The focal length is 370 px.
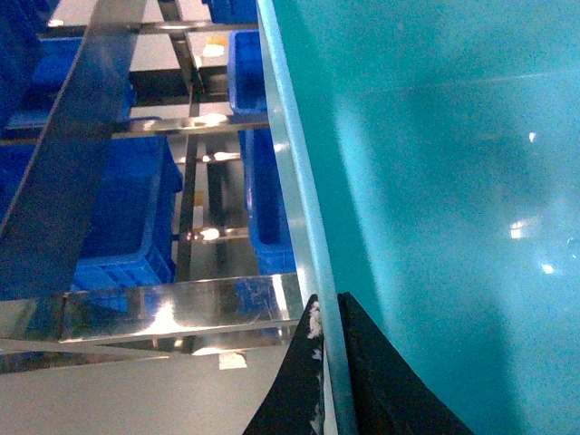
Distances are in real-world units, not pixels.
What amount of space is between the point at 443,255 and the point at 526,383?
0.07 meters

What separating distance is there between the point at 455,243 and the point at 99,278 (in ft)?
1.78

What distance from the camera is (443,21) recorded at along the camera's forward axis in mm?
192

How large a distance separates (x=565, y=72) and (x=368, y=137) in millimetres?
127

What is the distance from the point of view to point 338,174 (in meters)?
0.20

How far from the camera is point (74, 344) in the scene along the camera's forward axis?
0.26 meters

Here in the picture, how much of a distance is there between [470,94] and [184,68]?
0.88 m

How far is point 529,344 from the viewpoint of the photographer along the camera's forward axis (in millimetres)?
174

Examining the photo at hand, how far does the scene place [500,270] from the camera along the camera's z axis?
0.18m

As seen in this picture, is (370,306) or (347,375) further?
(370,306)

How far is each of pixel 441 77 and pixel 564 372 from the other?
0.17 meters

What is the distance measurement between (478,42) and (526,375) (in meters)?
0.17

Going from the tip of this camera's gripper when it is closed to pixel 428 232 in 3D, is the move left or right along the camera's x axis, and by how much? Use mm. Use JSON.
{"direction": "right", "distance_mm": 60}

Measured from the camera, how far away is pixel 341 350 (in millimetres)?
76

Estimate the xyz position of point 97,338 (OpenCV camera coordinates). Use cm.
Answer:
(-13.9, 7.9, 25.7)

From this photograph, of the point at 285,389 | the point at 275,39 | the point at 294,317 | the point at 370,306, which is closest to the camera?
the point at 285,389

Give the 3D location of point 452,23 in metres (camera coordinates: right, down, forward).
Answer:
(0.083, -0.108, 0.194)

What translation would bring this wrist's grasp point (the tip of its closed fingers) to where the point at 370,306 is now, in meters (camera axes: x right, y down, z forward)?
(0.027, 0.016, 0.075)

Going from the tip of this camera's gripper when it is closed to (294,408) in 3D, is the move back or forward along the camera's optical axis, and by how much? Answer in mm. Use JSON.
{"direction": "back", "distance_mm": 38}

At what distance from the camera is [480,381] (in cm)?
17.0

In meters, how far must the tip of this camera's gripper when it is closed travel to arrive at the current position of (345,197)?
0.10

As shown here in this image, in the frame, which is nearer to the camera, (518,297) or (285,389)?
(285,389)

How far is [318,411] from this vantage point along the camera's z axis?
63mm

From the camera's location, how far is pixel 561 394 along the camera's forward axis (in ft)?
0.55

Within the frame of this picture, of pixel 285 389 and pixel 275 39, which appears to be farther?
pixel 275 39

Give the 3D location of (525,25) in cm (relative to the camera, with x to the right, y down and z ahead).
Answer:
(12.5, -11.0, 20.0)

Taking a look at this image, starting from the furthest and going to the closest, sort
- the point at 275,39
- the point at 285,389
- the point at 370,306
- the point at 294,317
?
the point at 294,317
the point at 370,306
the point at 275,39
the point at 285,389
